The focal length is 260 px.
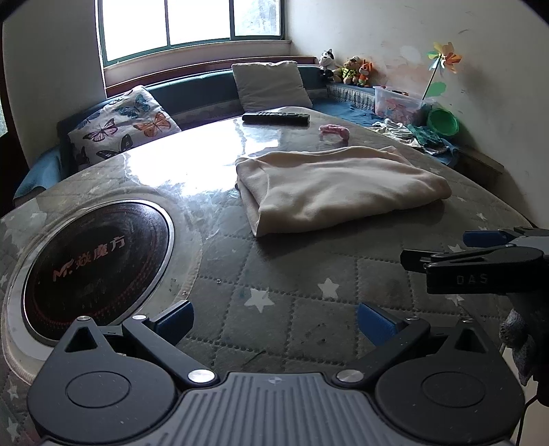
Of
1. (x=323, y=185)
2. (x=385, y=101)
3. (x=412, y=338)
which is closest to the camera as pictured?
(x=412, y=338)

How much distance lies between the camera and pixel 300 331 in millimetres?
184

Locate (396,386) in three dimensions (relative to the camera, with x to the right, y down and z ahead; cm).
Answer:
(3.1, 3.7, 5.3)

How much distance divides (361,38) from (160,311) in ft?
8.188

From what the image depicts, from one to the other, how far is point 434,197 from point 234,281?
26.9 cm

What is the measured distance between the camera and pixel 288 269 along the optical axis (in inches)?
9.03

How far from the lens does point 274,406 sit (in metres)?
0.051

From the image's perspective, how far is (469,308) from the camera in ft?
0.605

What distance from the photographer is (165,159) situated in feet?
1.409

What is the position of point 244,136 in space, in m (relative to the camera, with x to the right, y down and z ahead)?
(-0.063, -0.217, 0.492)

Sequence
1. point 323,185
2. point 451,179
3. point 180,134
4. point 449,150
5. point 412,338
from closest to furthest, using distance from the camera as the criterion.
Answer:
point 412,338
point 323,185
point 451,179
point 180,134
point 449,150

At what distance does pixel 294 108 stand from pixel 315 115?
0.087 m

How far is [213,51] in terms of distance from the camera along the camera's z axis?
1997 millimetres

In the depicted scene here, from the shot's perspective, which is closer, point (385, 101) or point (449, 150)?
point (449, 150)

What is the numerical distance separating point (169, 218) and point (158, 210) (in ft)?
0.101

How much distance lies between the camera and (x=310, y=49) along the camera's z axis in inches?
85.28

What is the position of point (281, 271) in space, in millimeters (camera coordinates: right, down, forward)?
(6, 26, 228)

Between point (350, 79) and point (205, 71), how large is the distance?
1.316 metres

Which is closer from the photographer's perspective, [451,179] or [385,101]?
[451,179]

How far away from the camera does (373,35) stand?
4.945ft

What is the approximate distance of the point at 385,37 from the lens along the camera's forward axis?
4.706 ft

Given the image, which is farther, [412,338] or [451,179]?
[451,179]

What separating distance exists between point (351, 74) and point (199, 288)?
2.341 meters
